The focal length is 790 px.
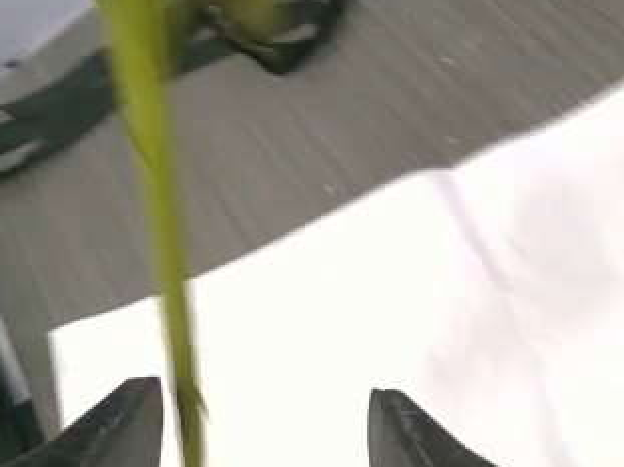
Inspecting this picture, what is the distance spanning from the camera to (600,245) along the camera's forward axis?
381 millimetres

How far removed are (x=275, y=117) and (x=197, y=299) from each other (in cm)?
12.5

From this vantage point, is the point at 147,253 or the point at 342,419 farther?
the point at 147,253

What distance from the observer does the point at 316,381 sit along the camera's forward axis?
0.396 metres

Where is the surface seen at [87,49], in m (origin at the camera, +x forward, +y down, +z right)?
(0.587, -0.135, -0.166)

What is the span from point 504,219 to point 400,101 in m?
0.103

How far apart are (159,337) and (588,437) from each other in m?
0.237

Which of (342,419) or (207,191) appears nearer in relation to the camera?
(342,419)

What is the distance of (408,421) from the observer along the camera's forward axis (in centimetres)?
12.0

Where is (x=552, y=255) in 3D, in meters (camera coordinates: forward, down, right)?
(0.387, 0.011, 0.116)

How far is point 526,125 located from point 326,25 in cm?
15.1

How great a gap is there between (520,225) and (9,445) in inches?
12.06

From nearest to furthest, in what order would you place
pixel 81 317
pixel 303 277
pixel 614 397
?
pixel 614 397
pixel 303 277
pixel 81 317

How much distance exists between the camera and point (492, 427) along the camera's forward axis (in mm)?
356

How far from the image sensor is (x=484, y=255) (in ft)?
1.308

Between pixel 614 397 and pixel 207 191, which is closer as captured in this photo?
pixel 614 397

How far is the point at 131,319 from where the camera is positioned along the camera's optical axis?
1.494 ft

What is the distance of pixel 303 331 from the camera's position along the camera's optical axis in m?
0.412

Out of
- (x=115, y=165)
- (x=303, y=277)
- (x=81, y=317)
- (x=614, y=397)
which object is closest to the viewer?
(x=614, y=397)

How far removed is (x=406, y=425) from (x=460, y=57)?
1.236 feet

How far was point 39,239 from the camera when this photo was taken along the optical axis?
514 millimetres

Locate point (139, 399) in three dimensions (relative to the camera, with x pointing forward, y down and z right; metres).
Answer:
(0.130, 0.028, -0.029)

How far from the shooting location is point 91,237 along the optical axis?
498 millimetres
